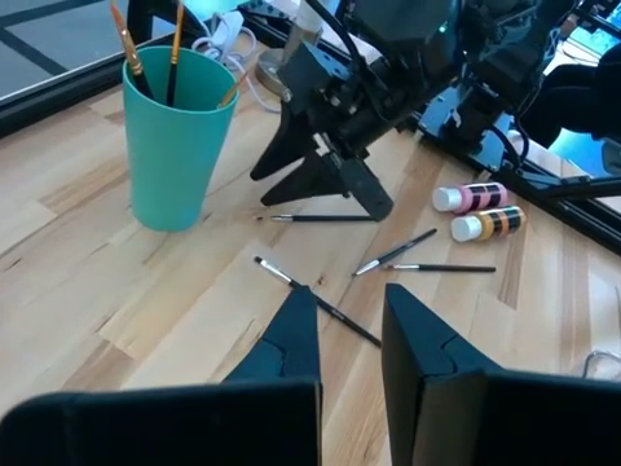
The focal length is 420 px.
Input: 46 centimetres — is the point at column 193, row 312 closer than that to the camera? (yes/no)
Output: Yes
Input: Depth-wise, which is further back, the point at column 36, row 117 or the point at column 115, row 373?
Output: The point at column 36, row 117
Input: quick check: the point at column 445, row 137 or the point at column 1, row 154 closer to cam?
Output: The point at column 1, row 154
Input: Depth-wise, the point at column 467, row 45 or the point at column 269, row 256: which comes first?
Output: The point at column 467, row 45
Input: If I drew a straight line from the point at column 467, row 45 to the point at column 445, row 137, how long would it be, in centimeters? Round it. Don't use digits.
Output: Twenty-seven centimetres
